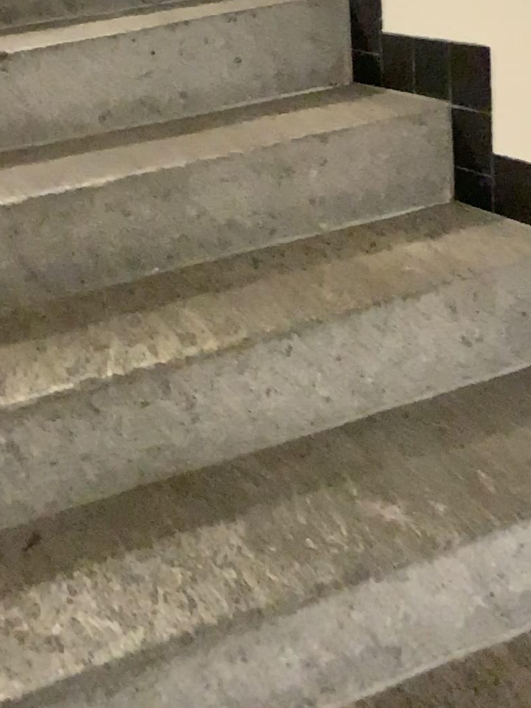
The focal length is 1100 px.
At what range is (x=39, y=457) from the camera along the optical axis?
1.32 m

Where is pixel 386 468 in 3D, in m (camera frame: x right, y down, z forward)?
(0.15, 0.14, 1.39)

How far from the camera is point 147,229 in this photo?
5.27 feet

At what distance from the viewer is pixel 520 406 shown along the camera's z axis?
151cm

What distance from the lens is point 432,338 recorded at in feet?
4.99

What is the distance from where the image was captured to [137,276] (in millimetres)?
1611

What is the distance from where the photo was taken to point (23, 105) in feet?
5.75

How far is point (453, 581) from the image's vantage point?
50.2 inches

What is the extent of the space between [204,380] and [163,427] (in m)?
0.08

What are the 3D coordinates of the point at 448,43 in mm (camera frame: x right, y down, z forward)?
(286, -487, 1731)

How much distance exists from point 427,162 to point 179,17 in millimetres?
500

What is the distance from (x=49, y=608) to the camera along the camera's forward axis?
118 cm

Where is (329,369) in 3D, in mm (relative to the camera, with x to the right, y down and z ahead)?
(83, 20, 1458)

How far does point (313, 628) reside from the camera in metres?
1.20
